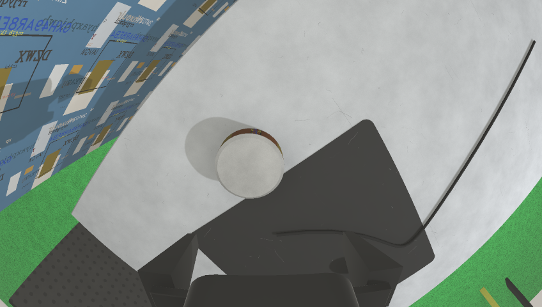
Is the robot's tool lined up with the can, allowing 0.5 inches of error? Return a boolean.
false
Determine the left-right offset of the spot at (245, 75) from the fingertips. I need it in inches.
left 1 inch
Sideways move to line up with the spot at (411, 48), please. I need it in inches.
right 8 inches
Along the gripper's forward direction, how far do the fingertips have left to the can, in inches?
around 6 inches
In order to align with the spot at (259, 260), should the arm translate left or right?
left
